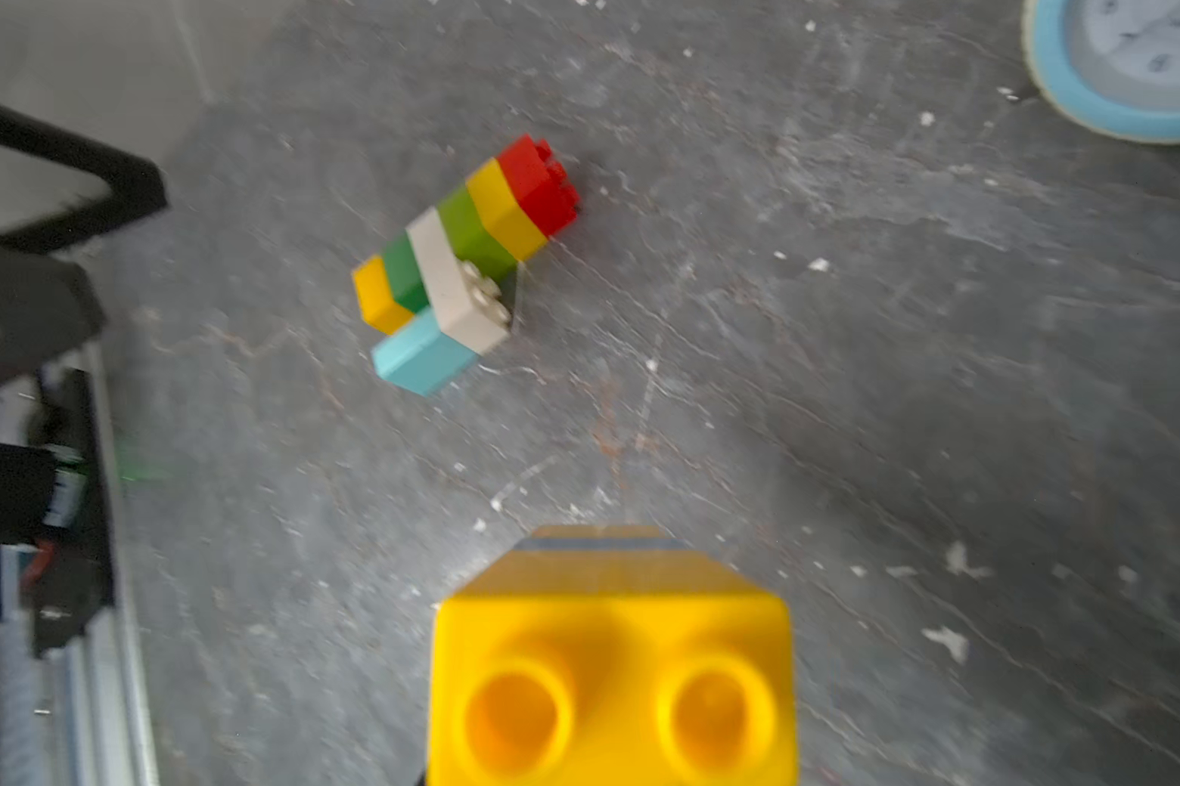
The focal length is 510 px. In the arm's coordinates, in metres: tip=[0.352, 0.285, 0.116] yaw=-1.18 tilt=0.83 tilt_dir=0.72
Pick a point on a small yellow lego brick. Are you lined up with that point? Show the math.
Small yellow lego brick: pixel (612, 660)
Going straight down, the gripper lands at: (610, 688)
Gap right in the picture ~ 0.015 m
Gap up in the picture ~ 0.010 m
Picture right, in the arm's axes = (cos(yaw), sin(yaw)) = (cos(-1.18), sin(-1.18)) = (0.381, -0.925)
Picture up, in the arm's axes = (-sin(yaw), cos(yaw)) = (0.925, 0.381)
Move = gap right * picture right + gap up * picture up = 0.015 * (0.381, -0.925) + 0.010 * (0.925, 0.381) = (0.015, -0.010) m
Target = tip + move = (0.352, 0.285) + (0.015, -0.010) = (0.367, 0.275) m
Distance to move = sqrt(0.015**2 + (-0.010)**2) = 0.018 m
Lined up (within 0.02 m)? 0.018 < 0.02, so yes
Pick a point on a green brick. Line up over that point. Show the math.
Green brick: pixel (476, 245)
Going straight down, the gripper lands at: (610, 688)
Gap right in the picture ~ -0.095 m
Gap up in the picture ~ 0.157 m
Picture right, in the arm's axes = (cos(yaw), sin(yaw)) = (cos(-1.18), sin(-1.18)) = (0.381, -0.925)
Picture up, in the arm's axes = (-sin(yaw), cos(yaw)) = (0.925, 0.381)
Move = gap right * picture right + gap up * picture up = -0.095 * (0.381, -0.925) + 0.157 * (0.925, 0.381) = (0.109, 0.148) m
Target = tip + move = (0.352, 0.285) + (0.109, 0.148) = (0.461, 0.433) m
Distance to move = sqrt(0.109**2 + 0.148**2) = 0.184 m
Lined up to begin with (within 0.02 m)? 0.184 >= 0.02, so no
